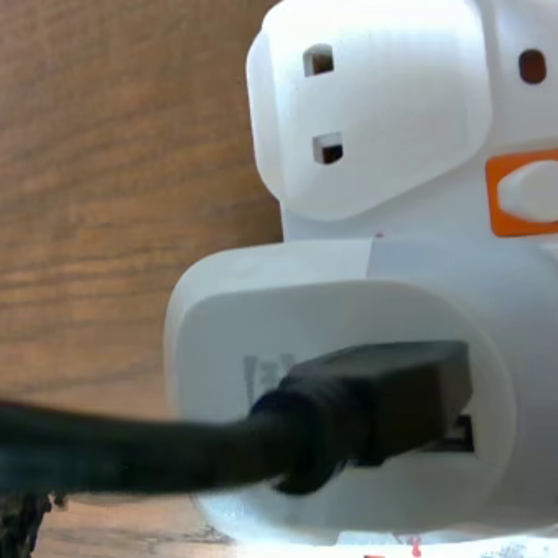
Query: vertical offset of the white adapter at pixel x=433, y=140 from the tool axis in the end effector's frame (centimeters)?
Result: You'd move 5.3 centimeters up.
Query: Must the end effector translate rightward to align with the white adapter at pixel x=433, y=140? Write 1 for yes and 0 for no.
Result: 1
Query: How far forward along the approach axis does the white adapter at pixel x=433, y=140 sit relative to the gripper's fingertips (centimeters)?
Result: The white adapter at pixel x=433, y=140: 3.2 centimeters.
